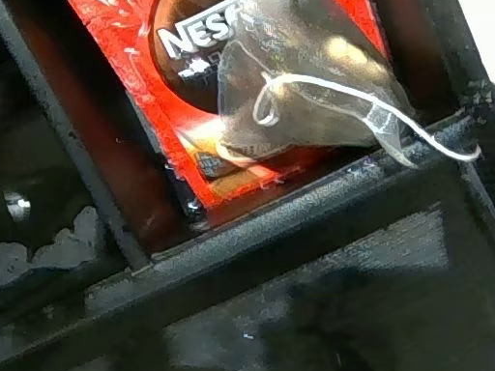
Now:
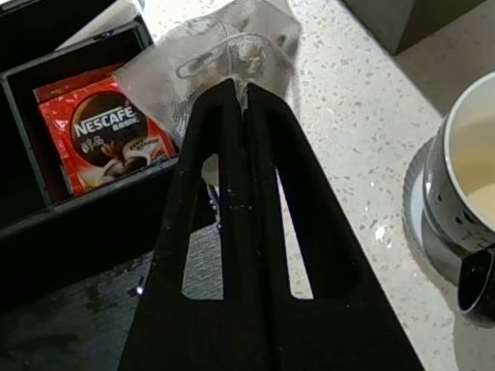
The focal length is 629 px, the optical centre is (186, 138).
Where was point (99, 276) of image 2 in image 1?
[233, 304]
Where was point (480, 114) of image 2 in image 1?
out of view
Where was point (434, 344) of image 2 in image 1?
out of view
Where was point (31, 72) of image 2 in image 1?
out of view
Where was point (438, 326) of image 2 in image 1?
out of view
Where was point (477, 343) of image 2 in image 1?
out of view
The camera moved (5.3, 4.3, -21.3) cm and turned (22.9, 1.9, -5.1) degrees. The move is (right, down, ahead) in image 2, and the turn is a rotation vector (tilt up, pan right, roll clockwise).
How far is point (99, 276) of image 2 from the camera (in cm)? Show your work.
Same point in image 1: (233, 304)
Lens distortion: small
Corrected for the turn = (233, 304) rotated by (-22.9, -1.9, 5.1) degrees = (189, 627)
Shift in y = 627 − 276 = 351 px
Pixels from centre = 627 − 138 = 489 px
Depth = (focal length × move down − pixels from centre × move ahead) ÷ shift = (629 × 4.3 − 489 × (-21.3)) ÷ 351 = (2704.7 − (-10415.7)) ÷ 351 = 13120.4 ÷ 351 = 37.4 cm
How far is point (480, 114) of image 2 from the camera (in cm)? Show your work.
Same point in image 1: out of view, so can't triangulate
Depth by eye ≈ 31.7 cm
